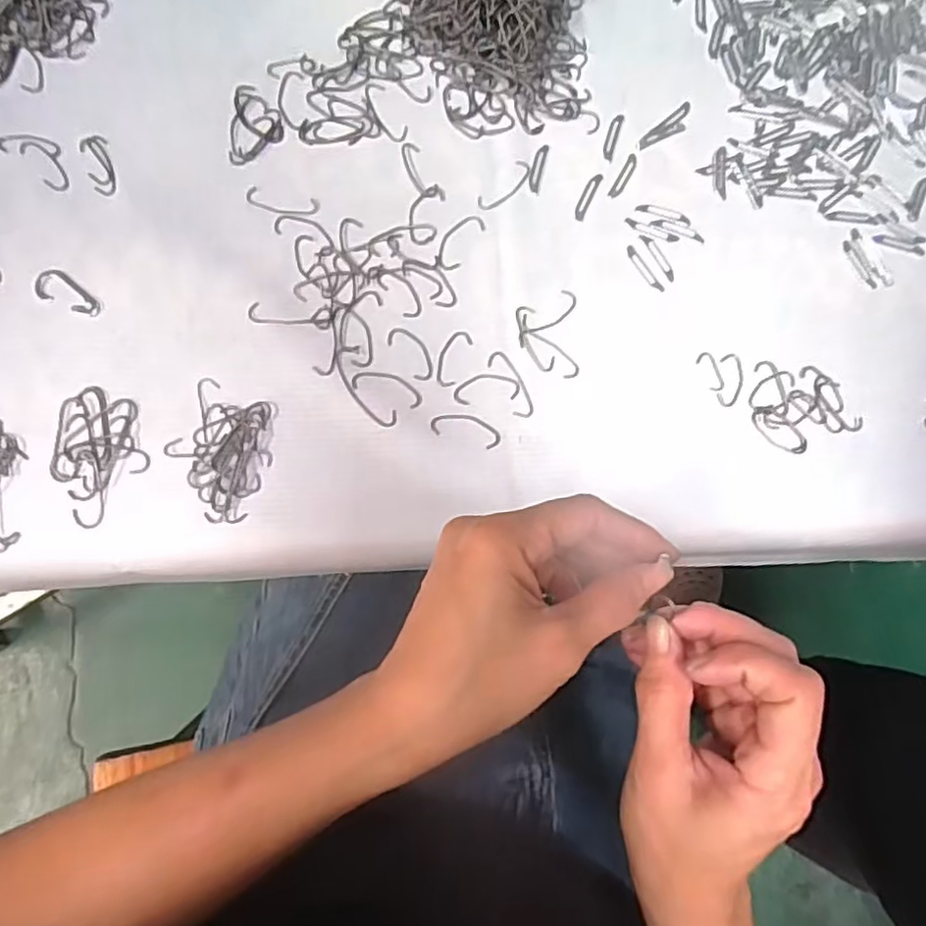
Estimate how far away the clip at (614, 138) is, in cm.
39.9
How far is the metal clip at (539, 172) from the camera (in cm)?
39.2
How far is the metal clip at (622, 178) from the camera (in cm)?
39.5
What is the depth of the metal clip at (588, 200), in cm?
39.1
